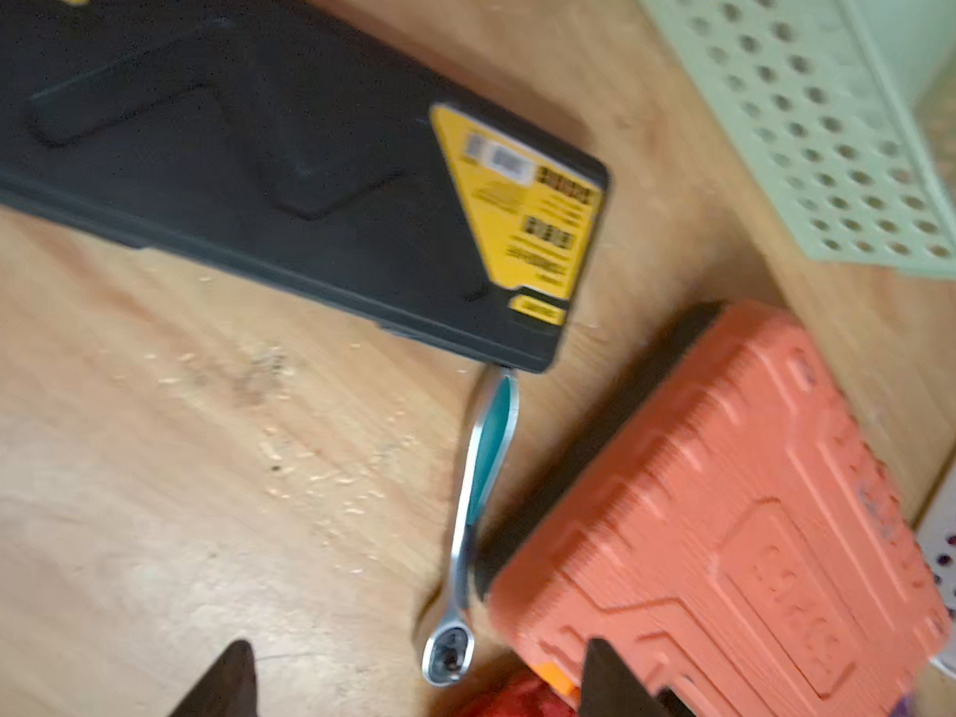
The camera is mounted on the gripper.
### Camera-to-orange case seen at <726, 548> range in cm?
24.0 cm.

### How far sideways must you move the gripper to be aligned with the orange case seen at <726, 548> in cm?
Right 14.2 cm.

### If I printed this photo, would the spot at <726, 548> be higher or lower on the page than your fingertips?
Higher.

